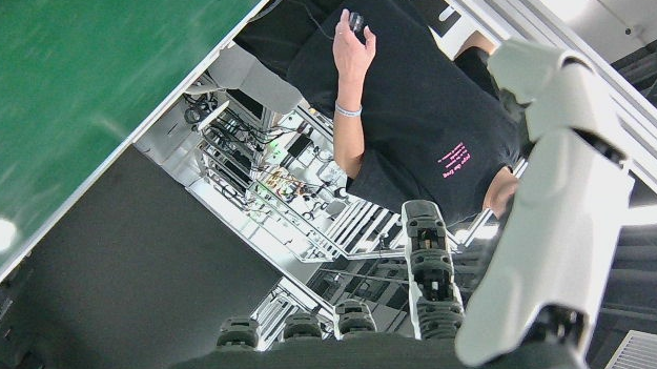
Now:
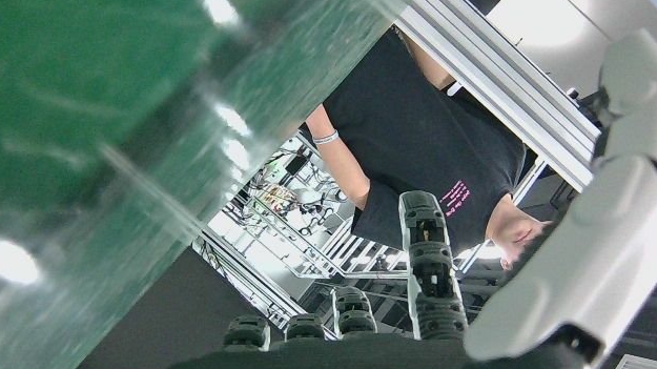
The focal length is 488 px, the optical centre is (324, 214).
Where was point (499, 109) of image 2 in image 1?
[496, 36]
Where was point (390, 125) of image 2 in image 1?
[388, 87]
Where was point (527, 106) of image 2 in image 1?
[524, 32]
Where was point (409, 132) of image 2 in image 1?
[408, 94]
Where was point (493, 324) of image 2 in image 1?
on the gripper
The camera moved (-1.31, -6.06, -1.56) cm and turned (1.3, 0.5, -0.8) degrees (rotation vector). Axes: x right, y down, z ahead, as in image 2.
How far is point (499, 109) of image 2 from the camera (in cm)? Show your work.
Same point in image 1: (496, 36)
Lens distortion: small
With the camera's turn undone = (496, 36) rotated by (-1.3, -0.5, 0.8) degrees = (492, 51)
Shift in y = 51 - 109 = -58 px
Pixels from centre = 51 - 214 = -163 px
Depth = (focal length * move down - pixels from centre * move ahead) / shift = (488 * (-6.06) - (-163) * (-1.56)) / (-58) = (-2957.28 - 254.28) / (-58) = -3211.56 / (-58) = 55.4 cm
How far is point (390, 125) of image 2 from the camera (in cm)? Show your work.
Same point in image 1: (388, 87)
Lens distortion: small
With the camera's turn undone = (388, 87) rotated by (-1.3, -0.5, 0.8) degrees = (385, 100)
Shift in y = 100 - 125 = -25 px
Pixels from centre = 100 - 214 = -114 px
Depth = (focal length * move down - pixels from centre * move ahead) / shift = (488 * (-6.06) - (-114) * (-1.56)) / (-25) = (-2957.28 - 177.84) / (-25) = -3135.12 / (-25) = 125.4 cm
